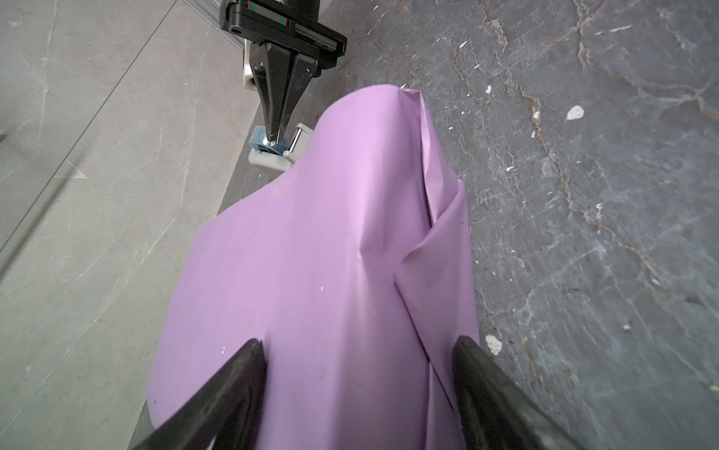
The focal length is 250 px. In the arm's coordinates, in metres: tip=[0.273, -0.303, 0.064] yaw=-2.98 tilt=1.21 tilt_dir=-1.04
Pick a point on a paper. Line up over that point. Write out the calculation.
Paper: at (311, 253)
Going straight down, the gripper lands at: (357, 358)
Offset right in the image ~ 0.004 m
Offset up in the image ~ 0.030 m
Image right, in the arm's axes = (cos(yaw), sin(yaw)) = (cos(-2.98), sin(-2.98)) = (-0.987, -0.161)
Image up, in the arm's axes = (-sin(yaw), cos(yaw)) = (0.161, -0.987)
Move = offset right * image right + offset up * image up = 0.004 * (-0.987, -0.161) + 0.030 * (0.161, -0.987) = (0.001, -0.030) m
Goal = tip + move = (0.273, -0.303) + (0.001, -0.030) = (0.274, -0.333) m
Length of the move = sqrt(0.001**2 + (-0.030)**2) = 0.030 m
Lined up before the move (within 0.02 m)? 0.030 >= 0.02, so no
